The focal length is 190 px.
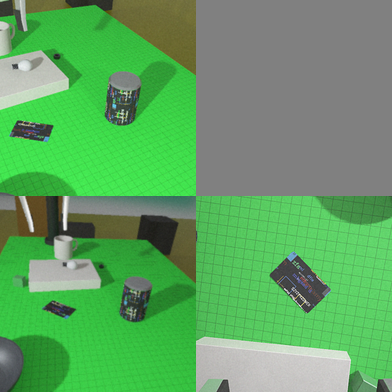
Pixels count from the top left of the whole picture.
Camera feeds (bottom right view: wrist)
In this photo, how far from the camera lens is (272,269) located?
0.304 metres

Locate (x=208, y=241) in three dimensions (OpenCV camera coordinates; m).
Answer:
(-0.135, -0.083, 0.311)

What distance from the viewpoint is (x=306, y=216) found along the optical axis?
29.4 cm

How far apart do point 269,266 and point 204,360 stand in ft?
0.554

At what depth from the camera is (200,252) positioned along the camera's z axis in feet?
1.029

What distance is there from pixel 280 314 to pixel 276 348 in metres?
0.053

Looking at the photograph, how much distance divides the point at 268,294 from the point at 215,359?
0.123 metres

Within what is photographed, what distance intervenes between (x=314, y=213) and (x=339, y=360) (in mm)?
221

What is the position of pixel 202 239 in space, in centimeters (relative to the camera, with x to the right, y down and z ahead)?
(-14.5, -8.7, 31.2)

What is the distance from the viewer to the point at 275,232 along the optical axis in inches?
11.81

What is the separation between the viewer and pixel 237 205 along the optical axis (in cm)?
30.3

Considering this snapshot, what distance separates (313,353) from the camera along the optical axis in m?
0.282

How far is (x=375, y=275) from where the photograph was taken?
0.289m

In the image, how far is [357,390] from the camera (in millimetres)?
272

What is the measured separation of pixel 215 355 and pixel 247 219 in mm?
210

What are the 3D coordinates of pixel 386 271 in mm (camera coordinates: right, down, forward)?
(143, -35, 287)

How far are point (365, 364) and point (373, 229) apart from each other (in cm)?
21.2

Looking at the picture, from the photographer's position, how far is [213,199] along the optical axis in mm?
306
